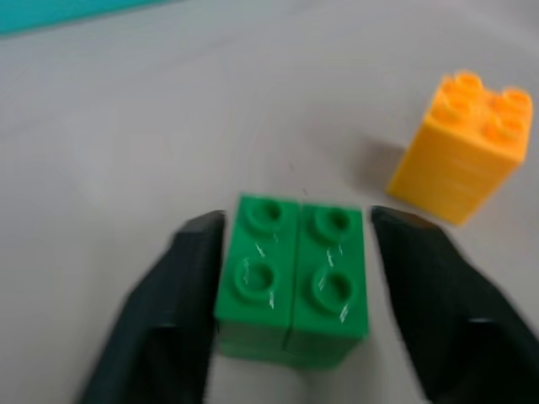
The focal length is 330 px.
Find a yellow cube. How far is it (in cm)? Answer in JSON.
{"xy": [464, 147], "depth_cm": 10.3}
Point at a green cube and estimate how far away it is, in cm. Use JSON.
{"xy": [292, 278], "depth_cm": 7.4}
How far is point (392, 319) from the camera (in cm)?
9.6
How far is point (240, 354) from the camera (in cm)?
8.5
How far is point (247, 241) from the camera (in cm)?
7.8
